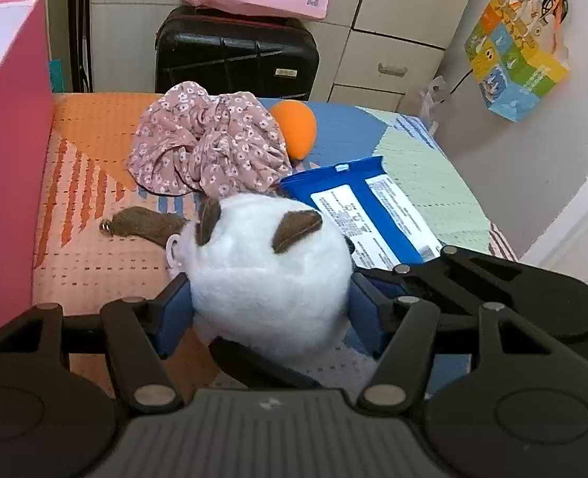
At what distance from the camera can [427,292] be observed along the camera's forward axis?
0.528 ft

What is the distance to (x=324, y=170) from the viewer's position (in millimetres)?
264

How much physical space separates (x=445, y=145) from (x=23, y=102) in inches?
45.56

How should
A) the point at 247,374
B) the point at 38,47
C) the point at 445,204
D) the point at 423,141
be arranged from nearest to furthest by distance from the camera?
the point at 247,374 < the point at 38,47 < the point at 445,204 < the point at 423,141

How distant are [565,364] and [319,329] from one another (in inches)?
3.62

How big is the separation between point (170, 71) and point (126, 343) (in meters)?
0.79

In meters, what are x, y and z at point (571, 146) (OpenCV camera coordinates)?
(0.593, -0.172, 0.660)

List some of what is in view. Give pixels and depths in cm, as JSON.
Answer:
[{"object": "blue packet", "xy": [362, 207], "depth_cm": 25.4}, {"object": "orange ball", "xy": [299, 125], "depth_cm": 28.1}, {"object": "round white plush toy", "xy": [262, 281], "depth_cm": 13.6}, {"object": "floral cloth", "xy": [210, 144], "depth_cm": 23.2}, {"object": "black suitcase", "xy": [236, 54], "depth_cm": 72.9}]

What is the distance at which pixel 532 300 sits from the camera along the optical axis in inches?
5.44

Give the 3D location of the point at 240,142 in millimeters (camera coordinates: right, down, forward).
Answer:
(-34, -61, 244)

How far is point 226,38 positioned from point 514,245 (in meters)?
0.81

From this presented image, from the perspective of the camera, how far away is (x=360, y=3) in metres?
0.90

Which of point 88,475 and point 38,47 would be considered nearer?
point 88,475

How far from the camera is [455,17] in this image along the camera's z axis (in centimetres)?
96.9

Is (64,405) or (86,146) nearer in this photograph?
(64,405)

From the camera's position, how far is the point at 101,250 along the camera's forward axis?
20.8cm

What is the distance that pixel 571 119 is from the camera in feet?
2.14

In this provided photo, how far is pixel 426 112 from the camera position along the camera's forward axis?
110.6 cm
